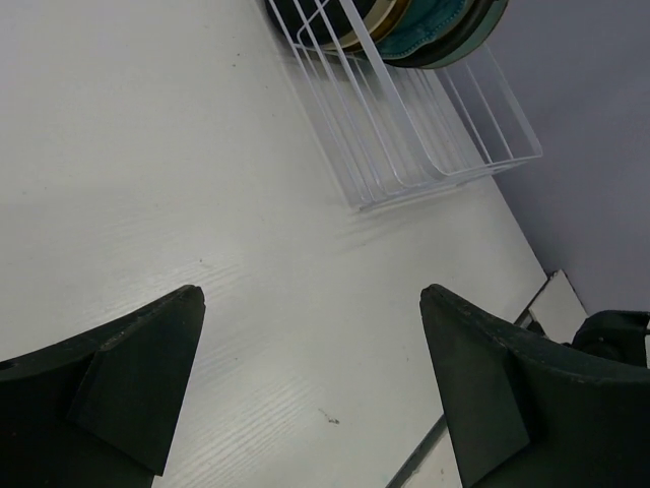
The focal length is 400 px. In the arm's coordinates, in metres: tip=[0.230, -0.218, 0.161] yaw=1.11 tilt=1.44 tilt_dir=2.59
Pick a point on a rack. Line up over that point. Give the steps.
Rack: at (411, 132)
Spot straight below the gripper: (178, 370)
Offset right in the picture ≈ 0.123 m
Offset up in the picture ≈ 0.193 m
Picture right, in the arm's axes = (cos(yaw), sin(yaw)) = (cos(1.11), sin(1.11)) = (0.445, 0.896)
Picture up, in the arm's axes = (-sin(yaw), cos(yaw)) = (-0.896, 0.445)
Move = offset right × picture right + offset up × picture up = 0.123 × (0.445, 0.896) + 0.193 × (-0.896, 0.445) = (-0.118, 0.196) m
Goal = tip + move = (0.230, -0.218) + (-0.118, 0.196) = (0.112, -0.022) m
Length of the move = √((-0.118)² + 0.196²) = 0.229 m
Lined up already (within 0.02 m)? 0.229 ≥ 0.02, so no
